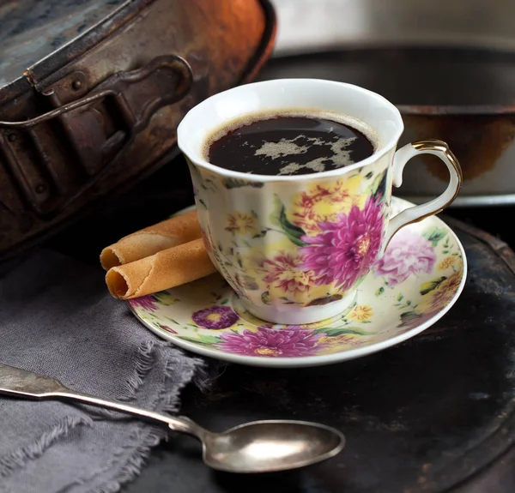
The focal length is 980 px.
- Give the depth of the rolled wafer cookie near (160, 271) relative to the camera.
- Approx. 16.2 in.
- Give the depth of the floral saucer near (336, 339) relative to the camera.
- Approx. 15.3 in.
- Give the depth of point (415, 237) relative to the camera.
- Approx. 17.2 in.
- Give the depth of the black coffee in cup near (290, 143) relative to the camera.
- Approx. 15.8 in.
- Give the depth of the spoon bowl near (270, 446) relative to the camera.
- Approx. 13.5 in.
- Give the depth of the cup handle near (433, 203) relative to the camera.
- Approx. 16.0 in.
